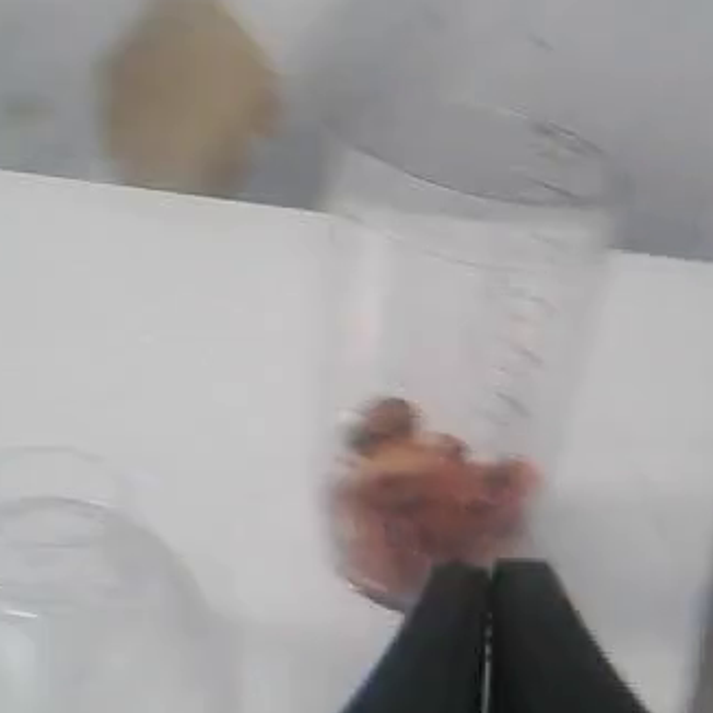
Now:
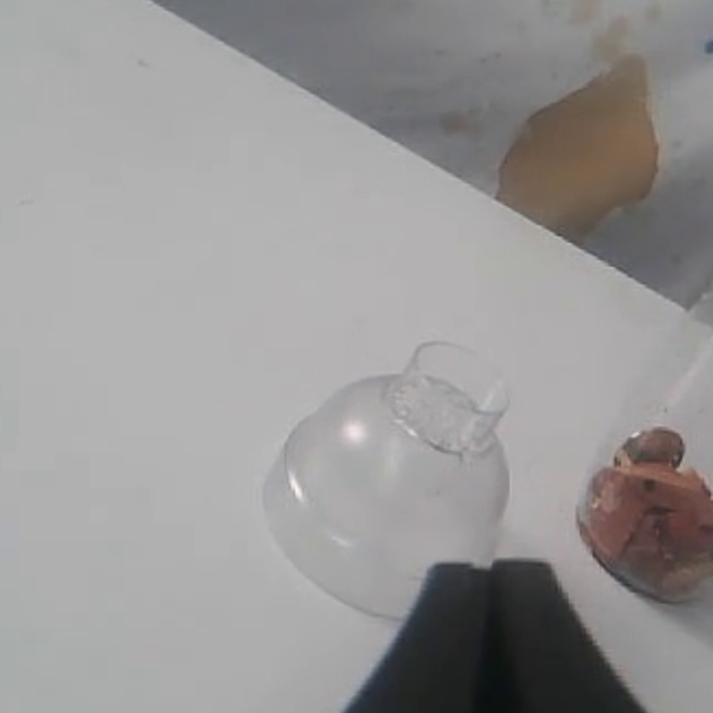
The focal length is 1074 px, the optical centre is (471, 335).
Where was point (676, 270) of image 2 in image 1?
hidden
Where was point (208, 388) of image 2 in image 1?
out of view
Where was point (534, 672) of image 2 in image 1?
on the gripper
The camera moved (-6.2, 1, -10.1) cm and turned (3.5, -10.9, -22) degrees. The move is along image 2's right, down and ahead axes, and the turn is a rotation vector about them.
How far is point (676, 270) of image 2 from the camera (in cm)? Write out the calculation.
Same point in image 1: hidden, so can't triangulate
Depth by eye: about 89.7 cm
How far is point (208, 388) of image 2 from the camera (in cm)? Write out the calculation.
Same point in image 1: out of view, so can't triangulate
Depth by eye: about 43.5 cm
